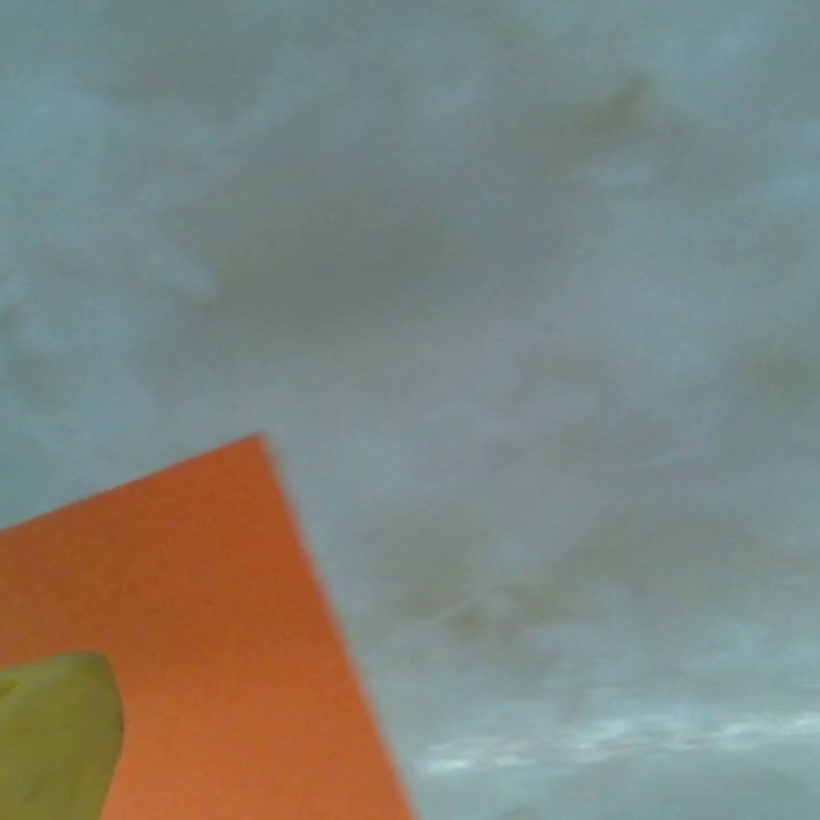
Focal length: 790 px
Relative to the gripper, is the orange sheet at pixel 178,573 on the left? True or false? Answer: True.
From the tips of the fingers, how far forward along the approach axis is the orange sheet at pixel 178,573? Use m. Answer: Around 0.064 m forward.
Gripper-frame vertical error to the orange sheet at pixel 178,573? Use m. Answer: Shift 0.033 m down.
